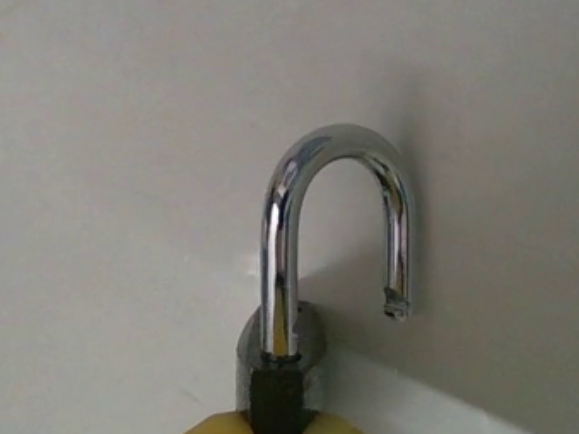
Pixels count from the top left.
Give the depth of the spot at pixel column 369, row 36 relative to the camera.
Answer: Approximately 10.0 cm.
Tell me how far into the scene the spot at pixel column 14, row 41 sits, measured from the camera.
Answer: Somewhere near 13.3 cm.
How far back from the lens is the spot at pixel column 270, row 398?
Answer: That's 8.9 cm.
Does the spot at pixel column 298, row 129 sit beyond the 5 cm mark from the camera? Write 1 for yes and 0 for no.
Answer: 1
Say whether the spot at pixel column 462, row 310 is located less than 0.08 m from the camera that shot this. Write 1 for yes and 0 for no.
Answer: 0
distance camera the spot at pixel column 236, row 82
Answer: 11.2 cm.
